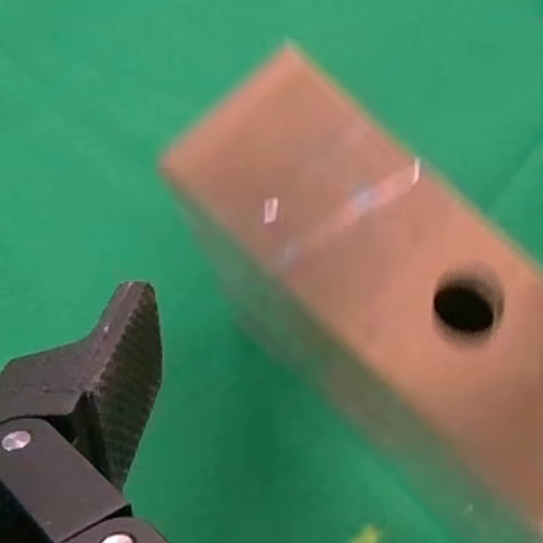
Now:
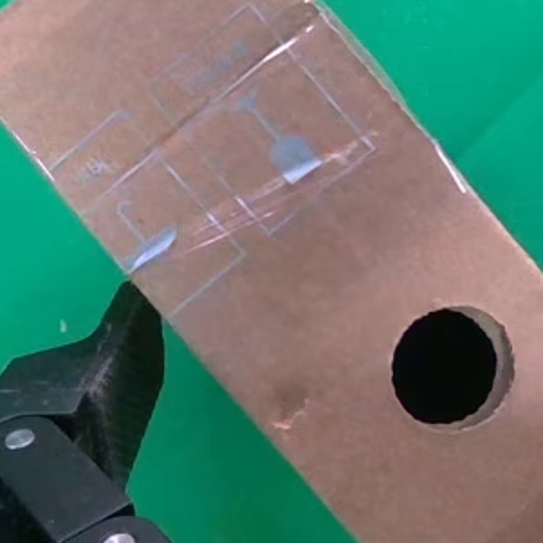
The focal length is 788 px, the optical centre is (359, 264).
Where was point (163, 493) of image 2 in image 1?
out of view
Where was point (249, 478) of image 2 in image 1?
out of view
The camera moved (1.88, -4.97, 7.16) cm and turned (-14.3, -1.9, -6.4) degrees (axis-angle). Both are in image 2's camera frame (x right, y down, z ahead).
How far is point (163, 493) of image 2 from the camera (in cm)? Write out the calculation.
Match in image 1: out of view, so can't triangulate
Estimated depth ≈ 36.0 cm
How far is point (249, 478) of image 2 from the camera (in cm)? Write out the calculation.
Match in image 1: out of view, so can't triangulate
Estimated depth ≈ 36.5 cm
